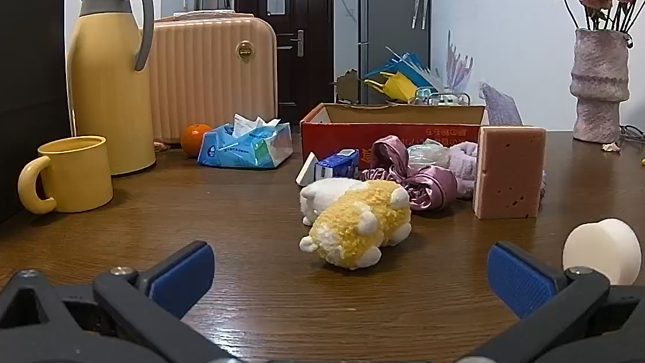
### Which lies at the greater depth: the yellow cup or the pink ribbed case? Answer in a sentence.
The pink ribbed case is deeper.

### In the real world, how wide is the yellow plush toy near <371, 216>? Tell me briefly.
5.5 cm wide.

